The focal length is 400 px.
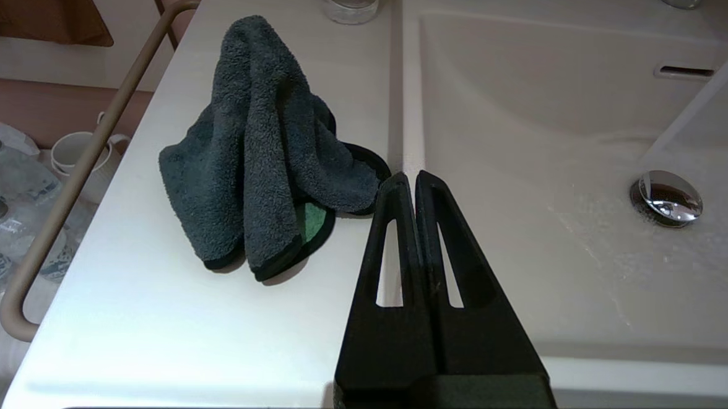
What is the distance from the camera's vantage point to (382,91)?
1.293 ft

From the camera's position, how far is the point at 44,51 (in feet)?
2.104

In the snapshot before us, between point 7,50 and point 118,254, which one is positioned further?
point 7,50

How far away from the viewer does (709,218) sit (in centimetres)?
38.2

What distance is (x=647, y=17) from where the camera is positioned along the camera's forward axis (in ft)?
1.287

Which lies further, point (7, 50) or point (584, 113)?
point (7, 50)

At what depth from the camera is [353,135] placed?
0.357m

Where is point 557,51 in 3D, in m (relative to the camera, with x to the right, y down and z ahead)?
(0.201, -0.159, 0.408)

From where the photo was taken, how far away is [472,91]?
43.5 cm

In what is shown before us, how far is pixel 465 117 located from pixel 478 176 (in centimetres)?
7.3

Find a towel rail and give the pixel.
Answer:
[85, 154]

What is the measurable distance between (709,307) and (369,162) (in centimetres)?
31.2

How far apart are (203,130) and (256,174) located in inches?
2.56

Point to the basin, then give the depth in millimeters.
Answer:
[524, 129], 434 millimeters

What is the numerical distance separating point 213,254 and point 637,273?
0.348m

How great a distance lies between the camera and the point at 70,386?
0.752 feet

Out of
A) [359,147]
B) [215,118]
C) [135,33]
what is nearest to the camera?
[215,118]

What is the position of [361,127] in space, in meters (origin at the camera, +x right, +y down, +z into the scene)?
(-0.002, -0.069, 0.362)

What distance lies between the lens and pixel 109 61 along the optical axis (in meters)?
0.639
